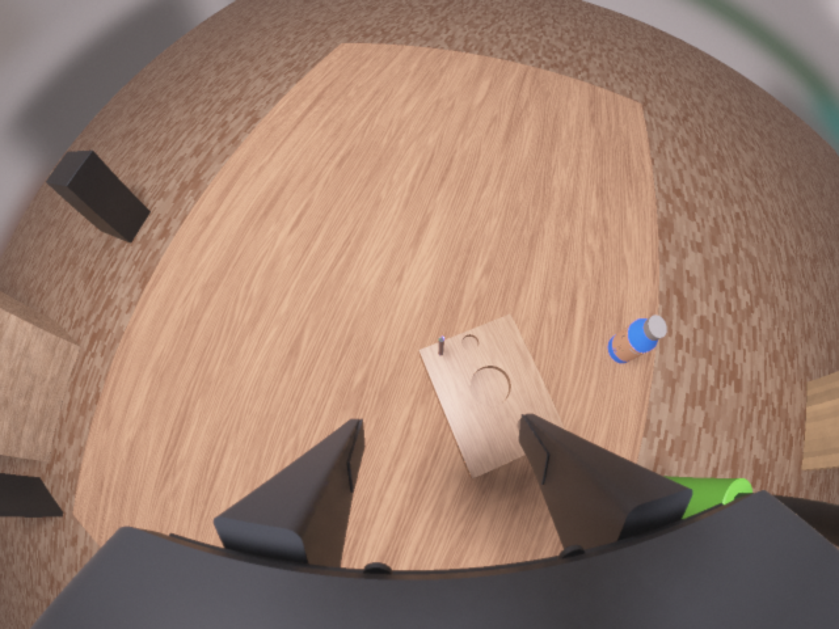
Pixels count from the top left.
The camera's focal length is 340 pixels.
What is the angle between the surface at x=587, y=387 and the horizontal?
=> 0 degrees
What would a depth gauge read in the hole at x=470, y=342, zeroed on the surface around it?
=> 0.009 m
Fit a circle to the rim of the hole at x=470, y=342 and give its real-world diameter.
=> 0.022 m
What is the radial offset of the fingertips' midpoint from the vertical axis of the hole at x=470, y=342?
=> 0.126 m
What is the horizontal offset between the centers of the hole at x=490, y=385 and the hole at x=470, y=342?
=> 0.061 m
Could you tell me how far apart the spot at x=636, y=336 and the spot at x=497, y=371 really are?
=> 0.190 m
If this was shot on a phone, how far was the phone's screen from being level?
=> 21 degrees
